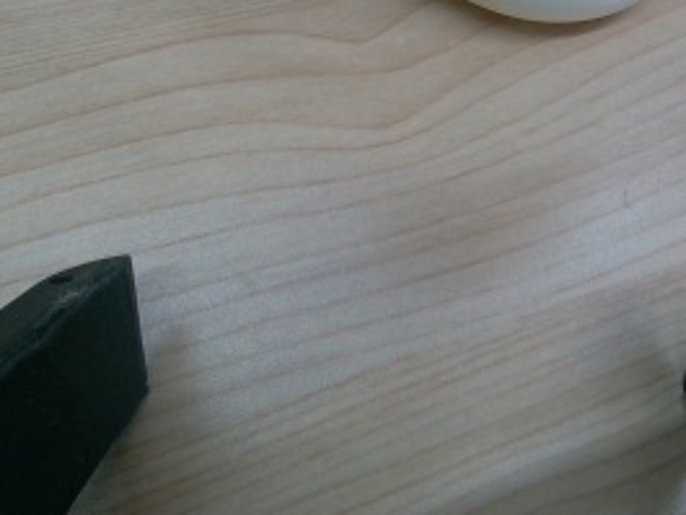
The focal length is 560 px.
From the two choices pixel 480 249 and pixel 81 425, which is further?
pixel 480 249

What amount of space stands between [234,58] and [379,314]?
69 millimetres

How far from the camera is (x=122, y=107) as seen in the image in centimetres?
12.3

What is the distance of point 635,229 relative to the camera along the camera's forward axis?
0.108 meters

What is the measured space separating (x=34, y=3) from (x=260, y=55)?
58 millimetres

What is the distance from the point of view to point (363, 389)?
97 millimetres

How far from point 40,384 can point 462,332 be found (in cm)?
6.6

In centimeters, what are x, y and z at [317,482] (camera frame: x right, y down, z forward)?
(-0.4, 3.7, 9.1)

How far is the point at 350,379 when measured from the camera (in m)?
0.097

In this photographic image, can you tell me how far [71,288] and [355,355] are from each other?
0.154 feet

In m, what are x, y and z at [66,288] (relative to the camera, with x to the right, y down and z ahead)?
(-0.036, 0.004, 0.075)

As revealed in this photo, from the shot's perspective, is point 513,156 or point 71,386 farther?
point 513,156

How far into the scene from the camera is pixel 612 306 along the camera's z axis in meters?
0.102

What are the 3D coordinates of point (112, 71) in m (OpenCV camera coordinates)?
(-0.051, -0.042, 0.128)

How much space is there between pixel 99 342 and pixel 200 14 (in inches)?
3.59

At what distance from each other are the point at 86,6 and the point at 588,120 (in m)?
0.120

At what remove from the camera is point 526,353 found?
9.8 centimetres

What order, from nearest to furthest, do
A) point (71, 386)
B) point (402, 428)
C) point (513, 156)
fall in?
point (71, 386) < point (402, 428) < point (513, 156)

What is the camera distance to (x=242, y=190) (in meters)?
0.114

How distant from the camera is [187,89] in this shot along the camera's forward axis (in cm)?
12.5

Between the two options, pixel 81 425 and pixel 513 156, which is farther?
pixel 513 156

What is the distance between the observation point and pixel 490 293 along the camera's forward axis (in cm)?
10.3

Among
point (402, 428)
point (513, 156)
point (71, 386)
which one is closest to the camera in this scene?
point (71, 386)
